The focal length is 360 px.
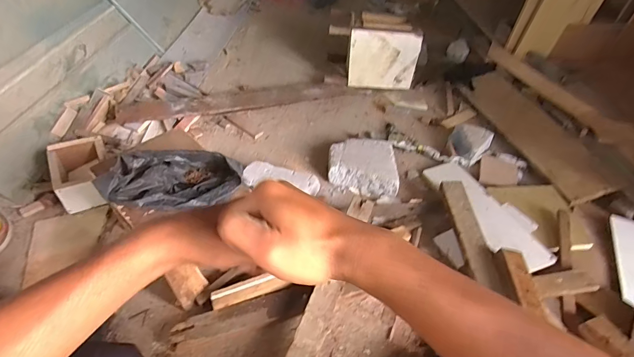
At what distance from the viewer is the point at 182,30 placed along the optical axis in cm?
165.8

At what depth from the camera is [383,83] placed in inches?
55.11

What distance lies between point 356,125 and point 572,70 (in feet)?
3.137

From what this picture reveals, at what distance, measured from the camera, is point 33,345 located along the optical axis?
224 millimetres

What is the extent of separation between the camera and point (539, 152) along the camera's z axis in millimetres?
1239

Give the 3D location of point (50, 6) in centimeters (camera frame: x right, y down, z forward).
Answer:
(-87.2, -56.2, 116.2)

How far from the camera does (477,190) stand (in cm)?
101.6

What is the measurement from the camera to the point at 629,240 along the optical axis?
940mm

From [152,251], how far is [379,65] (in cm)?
122.8

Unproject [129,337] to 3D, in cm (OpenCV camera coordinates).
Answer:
(-39.7, 33.6, 75.1)

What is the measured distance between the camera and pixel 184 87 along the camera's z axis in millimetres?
1366

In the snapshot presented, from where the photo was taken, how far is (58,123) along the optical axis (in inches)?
42.74

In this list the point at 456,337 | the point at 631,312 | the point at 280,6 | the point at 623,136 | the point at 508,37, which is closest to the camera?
the point at 456,337

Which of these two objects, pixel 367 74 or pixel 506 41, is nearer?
pixel 367 74

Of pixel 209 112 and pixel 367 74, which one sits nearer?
pixel 209 112

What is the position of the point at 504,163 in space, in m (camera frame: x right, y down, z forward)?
(0.613, -0.048, 1.158)

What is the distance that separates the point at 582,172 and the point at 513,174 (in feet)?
0.769

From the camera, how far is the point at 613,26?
148.1 cm

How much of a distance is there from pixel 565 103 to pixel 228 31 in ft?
4.837

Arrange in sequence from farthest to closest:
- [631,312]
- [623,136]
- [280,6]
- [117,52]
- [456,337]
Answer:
[280,6] → [117,52] → [623,136] → [631,312] → [456,337]

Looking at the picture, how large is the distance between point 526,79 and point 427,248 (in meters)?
0.961

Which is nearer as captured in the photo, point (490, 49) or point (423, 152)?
point (423, 152)

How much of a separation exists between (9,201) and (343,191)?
0.918m
